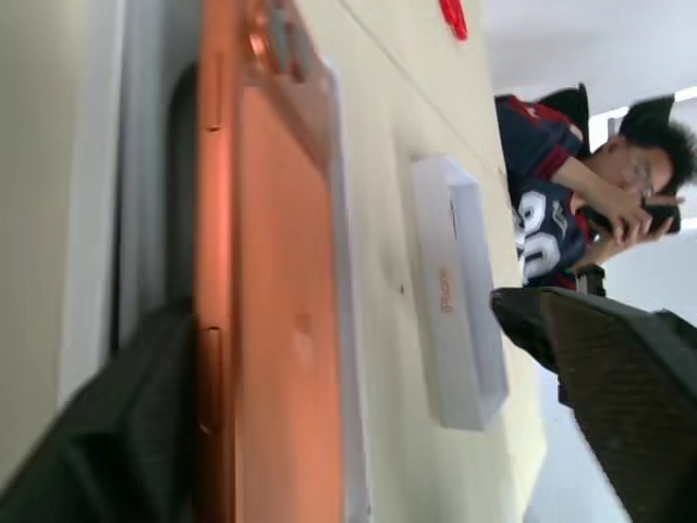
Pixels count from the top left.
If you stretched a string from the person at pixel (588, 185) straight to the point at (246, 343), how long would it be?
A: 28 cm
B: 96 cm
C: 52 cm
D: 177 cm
B
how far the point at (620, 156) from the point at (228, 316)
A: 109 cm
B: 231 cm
A
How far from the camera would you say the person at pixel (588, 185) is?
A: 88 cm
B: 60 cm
A
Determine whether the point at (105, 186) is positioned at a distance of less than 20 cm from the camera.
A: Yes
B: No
A
